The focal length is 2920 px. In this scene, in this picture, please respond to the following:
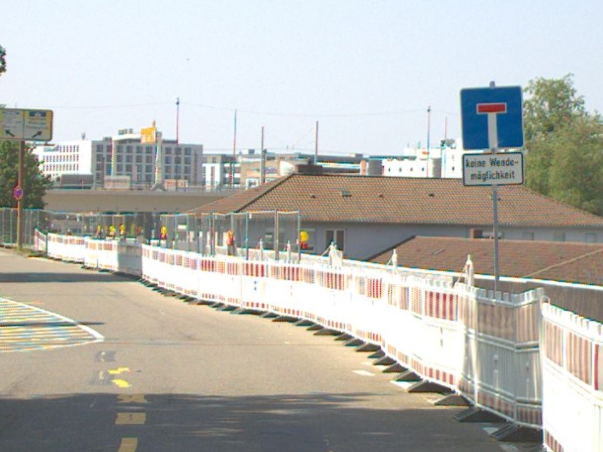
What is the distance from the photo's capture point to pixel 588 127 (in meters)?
27.8

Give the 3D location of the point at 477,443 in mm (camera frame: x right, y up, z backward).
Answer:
(1320, -1624, -21843)

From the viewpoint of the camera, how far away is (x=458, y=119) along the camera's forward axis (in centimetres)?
2784

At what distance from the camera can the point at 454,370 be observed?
93.0 ft

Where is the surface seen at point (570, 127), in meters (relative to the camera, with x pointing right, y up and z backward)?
(2.56, 0.94, -27.82)

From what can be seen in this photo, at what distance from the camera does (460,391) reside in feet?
92.8

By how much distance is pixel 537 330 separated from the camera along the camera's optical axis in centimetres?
2256

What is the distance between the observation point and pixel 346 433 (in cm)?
2289

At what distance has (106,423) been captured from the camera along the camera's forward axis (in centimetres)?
2418

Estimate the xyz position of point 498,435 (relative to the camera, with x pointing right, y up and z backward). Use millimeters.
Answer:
(1540, -1628, -22807)

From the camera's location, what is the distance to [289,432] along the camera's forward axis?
23.0m

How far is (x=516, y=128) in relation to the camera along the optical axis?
2782cm
